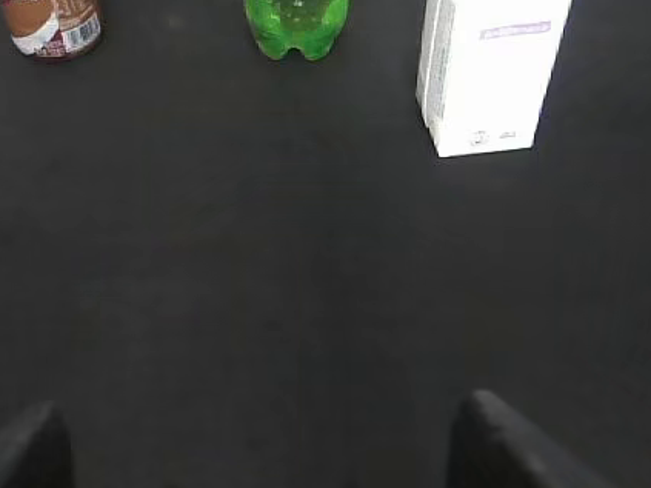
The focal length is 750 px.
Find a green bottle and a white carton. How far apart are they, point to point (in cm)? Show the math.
Green bottle: at (297, 3), depth ≈ 39.6 cm
White carton: at (497, 50), depth ≈ 32.8 cm
Gap across the image ≈ 9.6 cm
Depth gap = 39.6 - 32.8 = 6.8 cm
Distance = sqrt(gap across the image^2 + depth gap^2) = sqrt(9.6^2 + 6.8^2) = 11.8 cm
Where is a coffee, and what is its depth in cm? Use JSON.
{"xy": [45, 3], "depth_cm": 41.1}
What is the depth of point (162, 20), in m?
0.45
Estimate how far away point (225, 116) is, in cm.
40.0
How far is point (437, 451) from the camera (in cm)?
28.6
